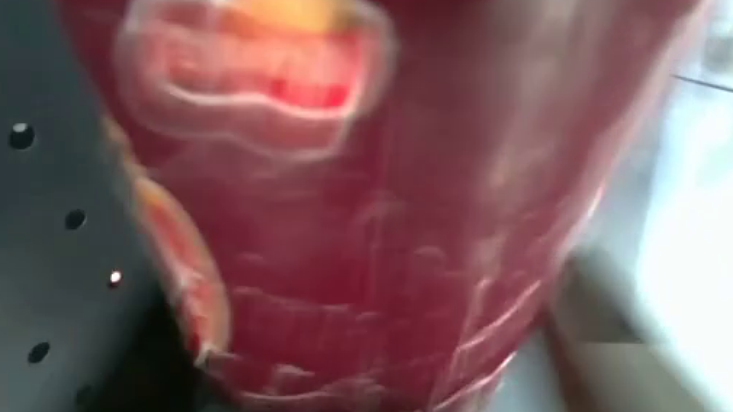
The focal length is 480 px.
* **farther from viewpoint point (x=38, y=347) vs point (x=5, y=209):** point (x=38, y=347)
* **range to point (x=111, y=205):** 13.2 cm
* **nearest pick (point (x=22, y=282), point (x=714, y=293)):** point (x=22, y=282)
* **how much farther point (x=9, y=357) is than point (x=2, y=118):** 2.1 cm
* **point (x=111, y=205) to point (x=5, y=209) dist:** 3.0 cm
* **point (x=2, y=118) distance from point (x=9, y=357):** 6.5 cm
